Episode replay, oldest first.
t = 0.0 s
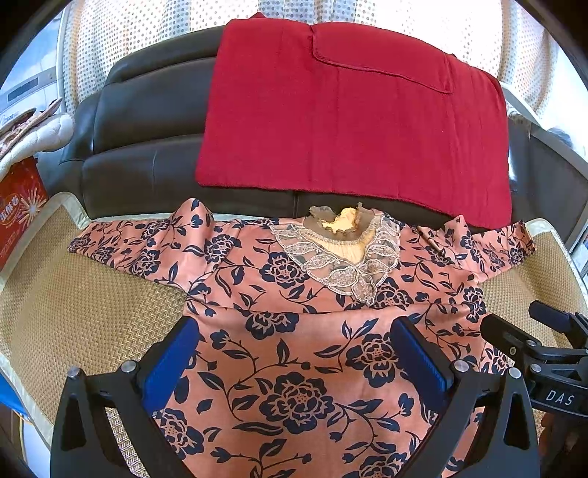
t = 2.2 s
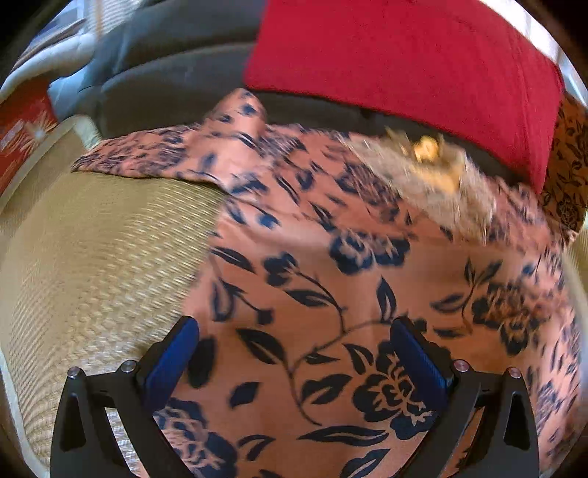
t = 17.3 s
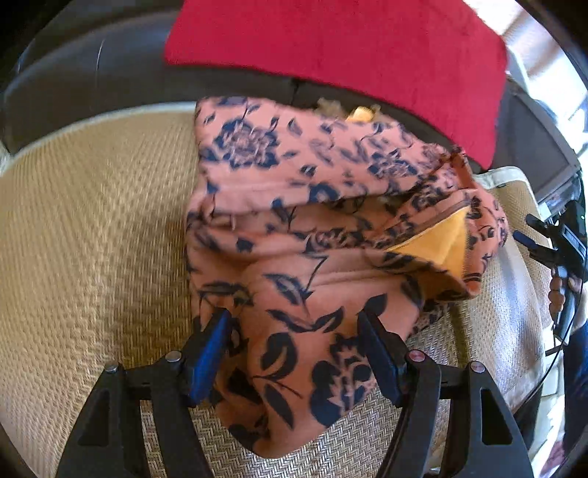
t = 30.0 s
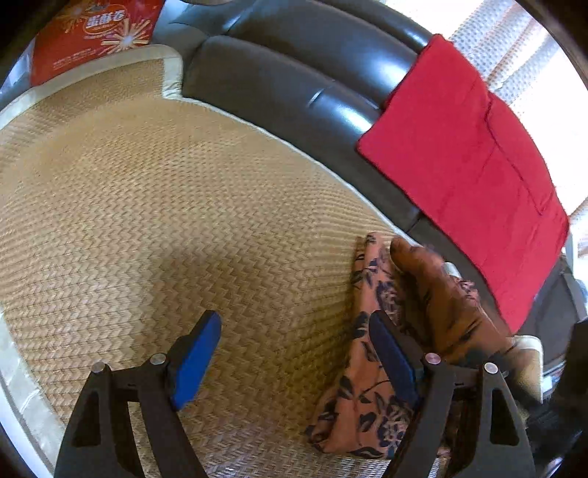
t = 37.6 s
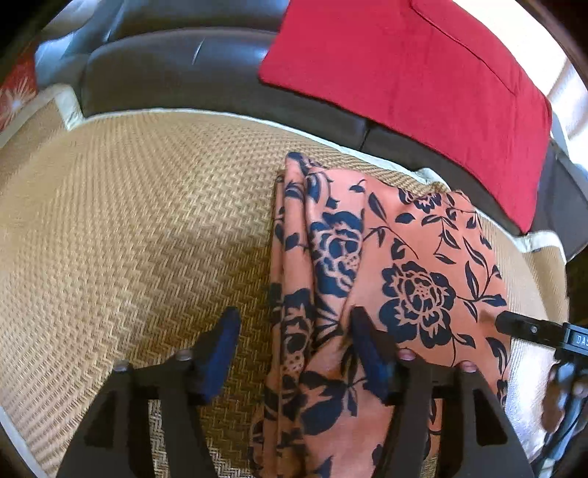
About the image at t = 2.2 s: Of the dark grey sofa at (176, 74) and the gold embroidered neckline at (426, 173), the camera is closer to the gold embroidered neckline.
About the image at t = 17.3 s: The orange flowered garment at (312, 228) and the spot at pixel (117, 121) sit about 0.305 m from each other.
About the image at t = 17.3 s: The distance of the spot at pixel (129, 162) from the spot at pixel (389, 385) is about 0.276 m.
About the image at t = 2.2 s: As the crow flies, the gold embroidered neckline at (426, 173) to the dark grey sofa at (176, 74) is 0.520 m.
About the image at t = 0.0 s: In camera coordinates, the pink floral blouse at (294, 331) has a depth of 0.267 m.
